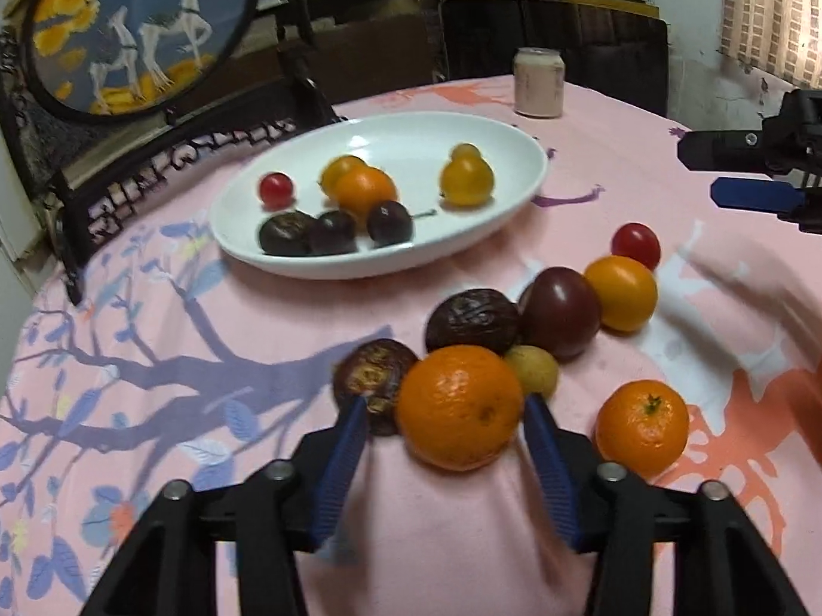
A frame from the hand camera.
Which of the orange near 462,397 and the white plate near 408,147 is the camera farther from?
The white plate, by depth.
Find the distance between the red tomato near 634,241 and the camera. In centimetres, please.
It's roughly 18.4 centimetres from the lens.
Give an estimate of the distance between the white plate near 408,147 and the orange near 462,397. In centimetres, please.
Roughly 29.2 centimetres.
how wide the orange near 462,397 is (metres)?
0.042 metres wide.
